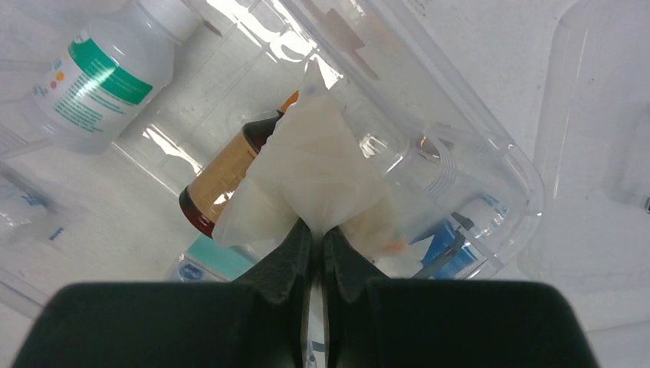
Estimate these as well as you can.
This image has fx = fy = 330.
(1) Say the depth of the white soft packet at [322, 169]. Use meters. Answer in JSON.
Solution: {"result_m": 0.131}
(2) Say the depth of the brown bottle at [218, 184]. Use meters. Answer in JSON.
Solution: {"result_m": 0.183}
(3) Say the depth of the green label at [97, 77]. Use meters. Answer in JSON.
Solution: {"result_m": 0.164}
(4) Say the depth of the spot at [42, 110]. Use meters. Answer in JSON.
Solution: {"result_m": 0.168}
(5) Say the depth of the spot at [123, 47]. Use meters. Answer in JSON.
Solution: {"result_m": 0.167}
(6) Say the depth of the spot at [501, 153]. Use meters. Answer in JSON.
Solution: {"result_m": 0.246}
